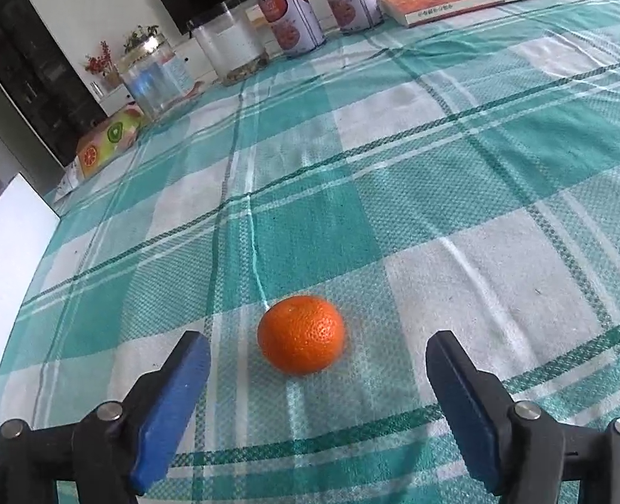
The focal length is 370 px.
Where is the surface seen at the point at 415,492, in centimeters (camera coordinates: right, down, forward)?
(3.5, 8.1, 10.1)

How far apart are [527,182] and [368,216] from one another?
0.089 metres

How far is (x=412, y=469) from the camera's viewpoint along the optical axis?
107 millimetres

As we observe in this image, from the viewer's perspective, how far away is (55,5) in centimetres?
196.9

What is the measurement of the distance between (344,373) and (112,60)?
129.33 inches

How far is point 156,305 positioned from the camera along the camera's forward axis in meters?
0.224

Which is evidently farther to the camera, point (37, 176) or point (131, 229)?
point (37, 176)

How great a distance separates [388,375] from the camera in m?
0.134

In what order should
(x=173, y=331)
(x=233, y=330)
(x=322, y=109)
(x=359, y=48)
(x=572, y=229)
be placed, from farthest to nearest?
1. (x=359, y=48)
2. (x=322, y=109)
3. (x=173, y=331)
4. (x=233, y=330)
5. (x=572, y=229)

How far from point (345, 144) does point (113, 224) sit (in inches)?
9.87

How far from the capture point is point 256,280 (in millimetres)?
200

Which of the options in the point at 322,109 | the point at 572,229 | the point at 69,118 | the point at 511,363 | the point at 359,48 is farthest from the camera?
the point at 69,118

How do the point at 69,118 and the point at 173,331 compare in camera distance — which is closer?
the point at 173,331

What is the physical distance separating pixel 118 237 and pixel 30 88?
134.60 inches

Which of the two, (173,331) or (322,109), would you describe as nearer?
(173,331)

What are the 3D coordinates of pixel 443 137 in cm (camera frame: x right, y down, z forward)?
(8.5, -7.2, 21.5)

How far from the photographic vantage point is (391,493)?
0.104 meters

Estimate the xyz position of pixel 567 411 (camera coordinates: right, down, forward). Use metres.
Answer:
(0.087, 0.055, 0.094)

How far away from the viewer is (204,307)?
20.3 cm

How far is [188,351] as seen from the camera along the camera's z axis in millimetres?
103

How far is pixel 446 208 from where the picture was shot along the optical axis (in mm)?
177

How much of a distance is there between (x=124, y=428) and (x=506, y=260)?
15.1cm

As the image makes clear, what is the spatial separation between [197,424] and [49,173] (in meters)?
4.410
